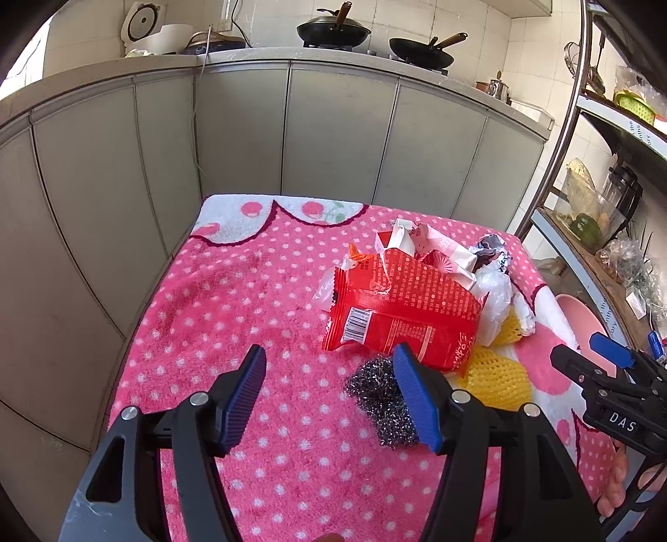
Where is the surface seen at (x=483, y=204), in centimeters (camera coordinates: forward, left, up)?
(105.3, -74.3, 38.7)

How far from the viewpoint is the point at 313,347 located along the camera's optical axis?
0.20 meters

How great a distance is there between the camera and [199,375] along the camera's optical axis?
0.17 m

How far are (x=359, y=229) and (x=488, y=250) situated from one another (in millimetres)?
165

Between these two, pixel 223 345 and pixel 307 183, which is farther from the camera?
pixel 307 183

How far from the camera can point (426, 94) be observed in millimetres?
724

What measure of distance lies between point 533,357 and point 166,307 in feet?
1.26

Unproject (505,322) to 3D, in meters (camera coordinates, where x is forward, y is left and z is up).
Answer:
(0.229, -0.186, -0.041)

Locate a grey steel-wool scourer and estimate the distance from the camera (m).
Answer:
(382, 399), 0.157 m

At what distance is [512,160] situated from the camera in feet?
2.85

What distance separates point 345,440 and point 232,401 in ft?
0.37

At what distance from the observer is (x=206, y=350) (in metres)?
0.18

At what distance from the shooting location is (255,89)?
2.352 ft

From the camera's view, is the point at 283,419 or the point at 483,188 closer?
the point at 283,419

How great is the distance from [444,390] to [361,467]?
4.21 inches

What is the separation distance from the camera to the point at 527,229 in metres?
0.60

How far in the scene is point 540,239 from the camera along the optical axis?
2.920 feet

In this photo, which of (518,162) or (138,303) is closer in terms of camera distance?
(138,303)
